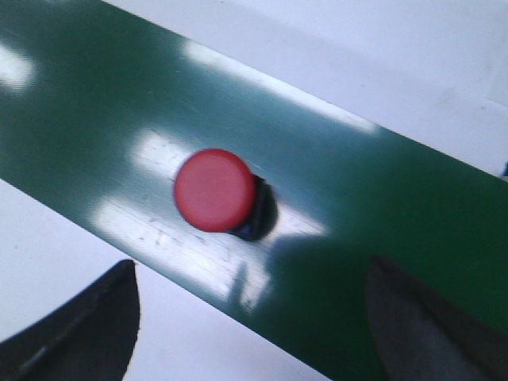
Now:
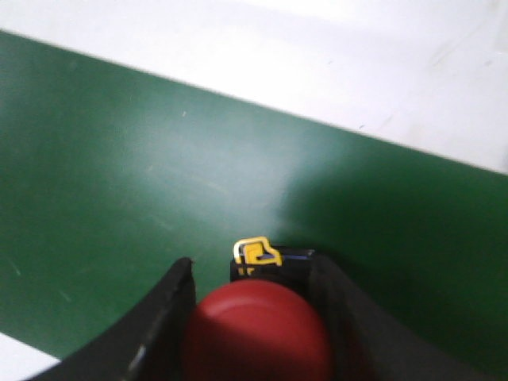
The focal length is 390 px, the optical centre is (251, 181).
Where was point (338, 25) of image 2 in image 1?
[373, 59]
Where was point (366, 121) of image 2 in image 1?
hidden
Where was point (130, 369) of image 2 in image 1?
on the gripper
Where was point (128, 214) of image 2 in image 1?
hidden
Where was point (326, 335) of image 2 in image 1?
on the gripper
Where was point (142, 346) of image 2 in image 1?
on the gripper
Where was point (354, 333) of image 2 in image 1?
on the gripper
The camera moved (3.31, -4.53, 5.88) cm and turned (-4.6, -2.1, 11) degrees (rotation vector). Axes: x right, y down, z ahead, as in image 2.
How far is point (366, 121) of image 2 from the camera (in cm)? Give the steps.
Match in image 1: hidden, so can't triangulate
Depth by eye ≈ 25.0 cm
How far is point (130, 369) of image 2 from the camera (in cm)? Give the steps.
Match in image 1: it moves with the camera, so can't triangulate
Depth by eye ≈ 6.3 cm
